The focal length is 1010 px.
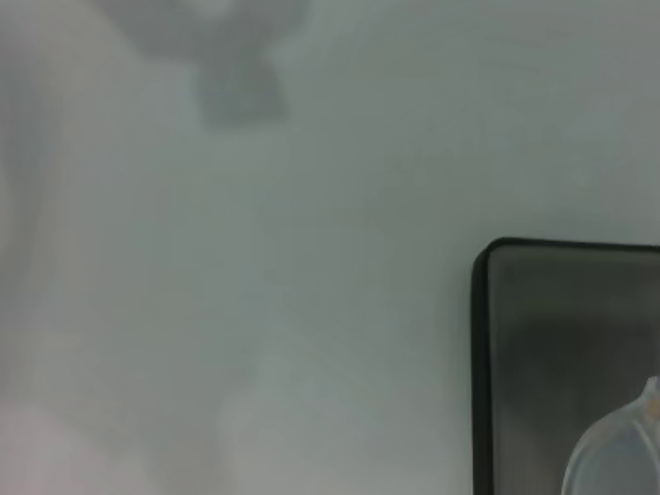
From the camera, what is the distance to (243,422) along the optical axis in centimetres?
29.5

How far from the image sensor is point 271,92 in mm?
316

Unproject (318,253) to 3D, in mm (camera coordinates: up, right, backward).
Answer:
(-2, -4, -304)

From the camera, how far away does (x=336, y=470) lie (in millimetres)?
292

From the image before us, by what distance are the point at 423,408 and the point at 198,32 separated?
135mm

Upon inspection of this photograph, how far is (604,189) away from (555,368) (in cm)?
7.1

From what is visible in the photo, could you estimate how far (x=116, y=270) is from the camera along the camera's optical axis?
29.8 centimetres

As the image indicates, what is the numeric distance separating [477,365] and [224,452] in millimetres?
77

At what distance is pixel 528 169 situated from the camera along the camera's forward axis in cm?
31.9

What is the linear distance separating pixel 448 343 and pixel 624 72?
11.2 centimetres

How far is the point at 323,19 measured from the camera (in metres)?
0.325

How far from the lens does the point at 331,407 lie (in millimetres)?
295

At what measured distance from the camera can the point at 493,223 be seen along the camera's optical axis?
313mm

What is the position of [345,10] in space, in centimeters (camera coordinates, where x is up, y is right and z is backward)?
(7.6, 0.5, -32.7)

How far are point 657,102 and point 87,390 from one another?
7.96 inches

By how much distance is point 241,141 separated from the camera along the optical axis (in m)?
0.311

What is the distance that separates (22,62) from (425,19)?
0.410ft

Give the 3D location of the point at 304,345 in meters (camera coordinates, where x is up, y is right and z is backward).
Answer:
(-0.029, -0.007, -0.299)
